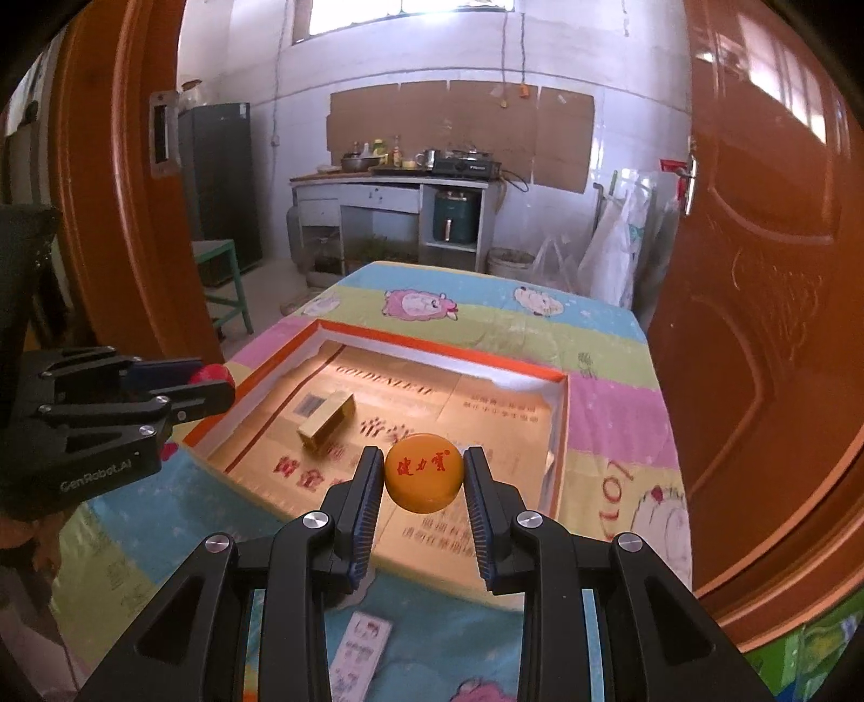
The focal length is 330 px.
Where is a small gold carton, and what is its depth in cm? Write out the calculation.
Pixel: (327, 420)
Opposite edges: (303, 445), (351, 393)
Span in the image = √((351 − 303)² + (445 − 393)²) = 71 px
True span ≈ 6.3 cm
Depth = focal length × true span / span in the image = 330 × 6.3 / 71 = 29.3 cm
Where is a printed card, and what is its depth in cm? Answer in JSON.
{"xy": [359, 648], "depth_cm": 14.0}
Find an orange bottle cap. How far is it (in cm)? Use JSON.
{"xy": [424, 479], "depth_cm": 11.1}
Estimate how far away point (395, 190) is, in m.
1.552
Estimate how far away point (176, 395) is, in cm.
12.9
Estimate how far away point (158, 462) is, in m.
0.096
